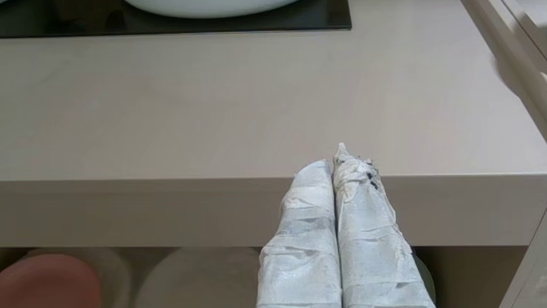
Could you tell me how far apart the pink plate located at x=37, y=306 and the spot at x=320, y=123 really are (m)? Number only.
0.631
Which one is deeper in the image, the pink plate located at x=37, y=306 or the beige counter located at x=156, y=108?
pink plate
If I drew a straight line from the beige counter located at x=156, y=108 to the spot at x=395, y=107, how long would it be (m)? Number only.
0.234
I'd like the distance from the camera to the spot at x=221, y=225. In m, please. Number only.
0.417
Does the spot at x=395, y=107 sit beyond the 0.7 m mark from the camera? Write 1 for yes and 0 for no.
0
Find the depth of the spot at x=247, y=15. In m, please. Number only.
0.620
Please report the distance between the lens and the spot at x=320, y=123. In m, please. Number only.
0.432
How far is the spot at x=379, y=43 located from the spot at x=221, y=225 (m)? Number only.
0.283
